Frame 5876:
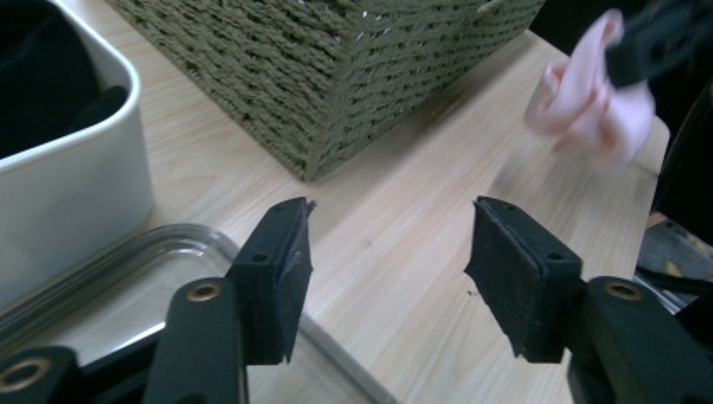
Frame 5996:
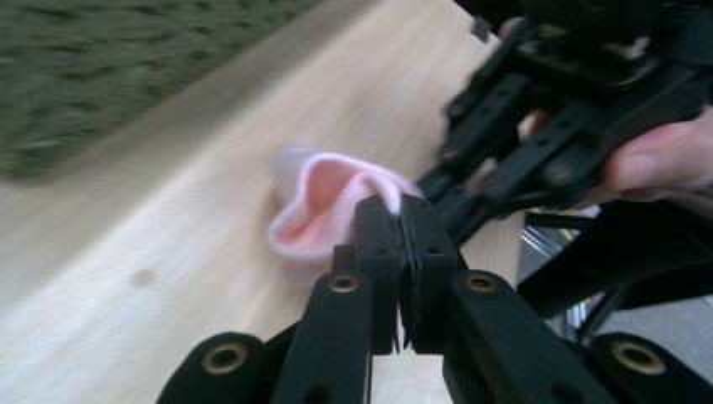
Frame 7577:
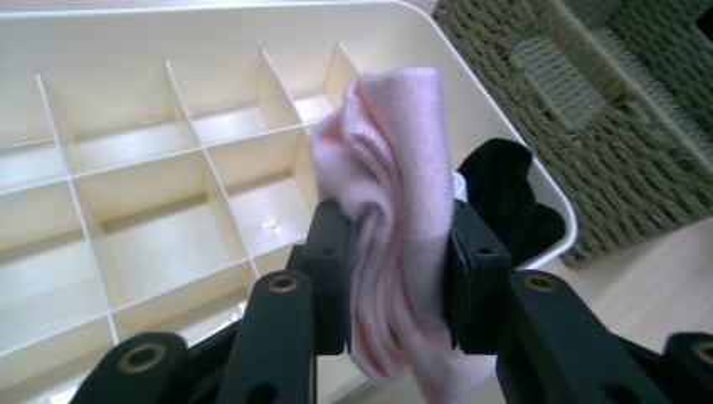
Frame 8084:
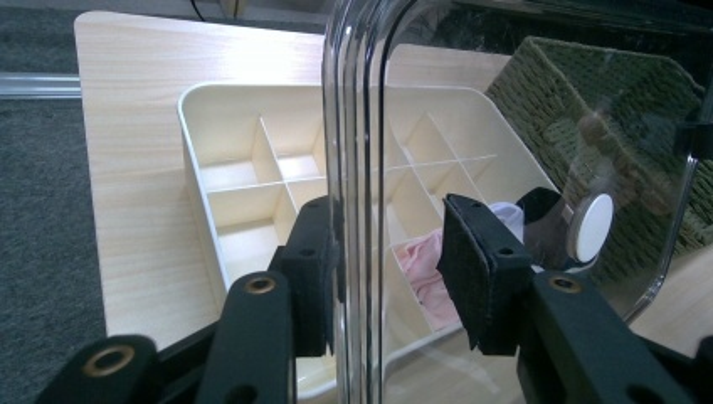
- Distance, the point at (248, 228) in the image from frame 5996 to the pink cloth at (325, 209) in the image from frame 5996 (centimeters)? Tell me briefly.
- It comes to 3.7 cm.
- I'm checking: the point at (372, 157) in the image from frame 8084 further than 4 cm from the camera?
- yes
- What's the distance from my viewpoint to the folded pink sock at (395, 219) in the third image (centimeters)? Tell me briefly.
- The folded pink sock at (395, 219) in the third image sits about 9.0 cm away.
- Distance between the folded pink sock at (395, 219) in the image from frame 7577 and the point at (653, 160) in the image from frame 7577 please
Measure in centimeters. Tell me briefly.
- ~22.5 cm
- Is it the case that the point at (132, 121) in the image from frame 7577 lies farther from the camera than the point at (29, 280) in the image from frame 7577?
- yes
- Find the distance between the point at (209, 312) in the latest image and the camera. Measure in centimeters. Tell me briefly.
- It's 23.5 cm away.
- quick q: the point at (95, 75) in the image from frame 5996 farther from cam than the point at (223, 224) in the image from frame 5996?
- no
